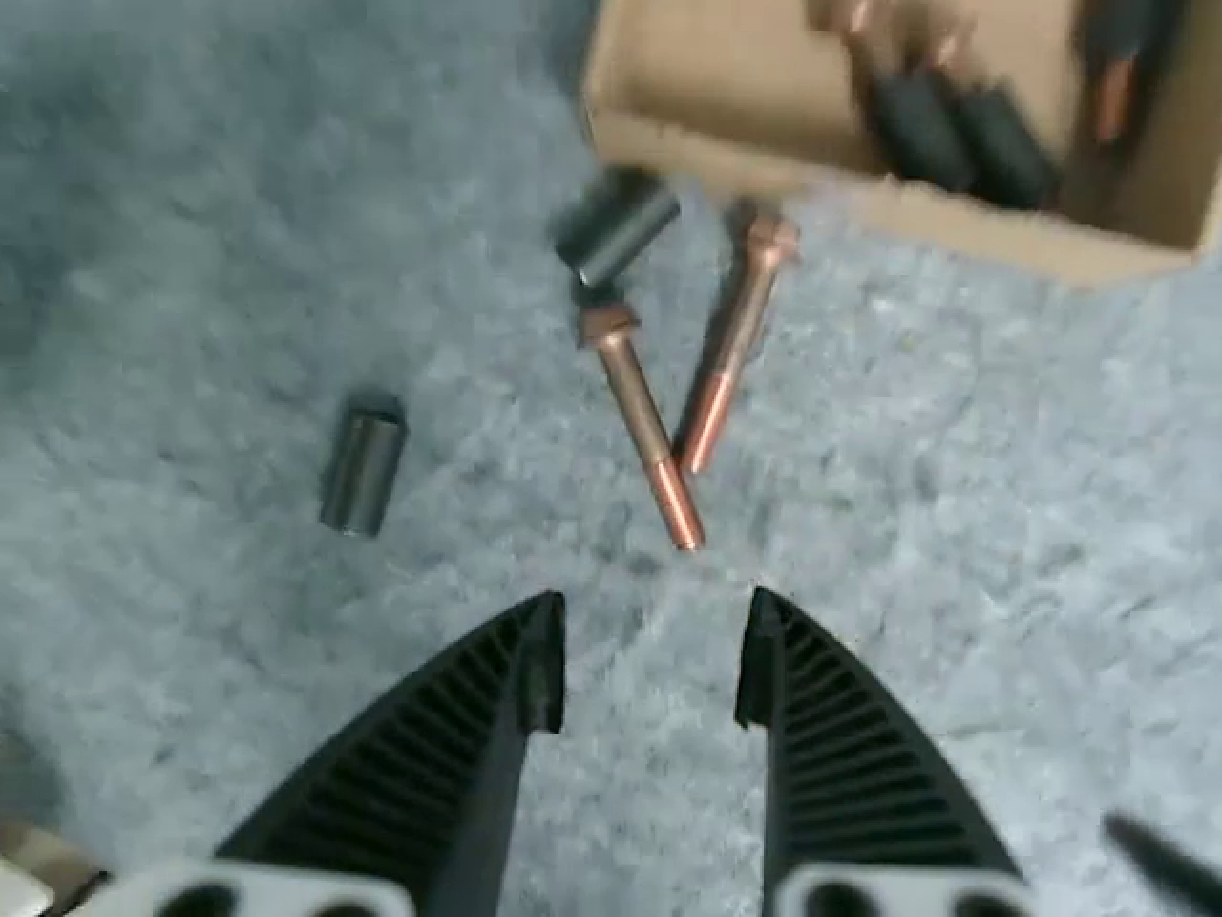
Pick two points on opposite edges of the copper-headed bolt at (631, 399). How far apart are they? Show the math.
Actual size ≈ 7.3 cm
Endpoints: (602, 306), (677, 547)
Size in pixels = sqrt((677 - 602)^2 + (547 - 306)^2) = 252 px
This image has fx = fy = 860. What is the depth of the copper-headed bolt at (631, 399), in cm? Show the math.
Depth = focal length * actual size / size in pixels = 860 * 7.3 / 252 = 24.9 cm
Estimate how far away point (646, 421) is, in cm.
24.6
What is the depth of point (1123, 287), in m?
0.249
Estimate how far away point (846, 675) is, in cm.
10.5
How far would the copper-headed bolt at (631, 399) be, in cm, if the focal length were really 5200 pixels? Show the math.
Depth = focal length * actual size / size in pixels = 5200 * 7.3 / 252 = 150.6 cm
